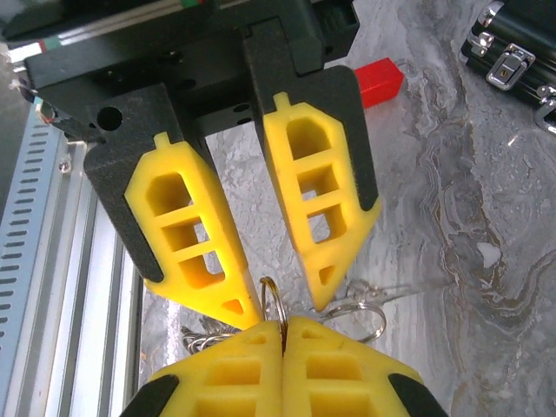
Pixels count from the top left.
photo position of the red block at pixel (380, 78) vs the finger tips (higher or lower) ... Higher.
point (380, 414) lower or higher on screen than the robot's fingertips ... Lower.
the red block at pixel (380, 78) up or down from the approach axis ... Up.
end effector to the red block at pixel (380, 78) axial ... 0.277 m.
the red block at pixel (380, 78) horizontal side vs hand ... Right.
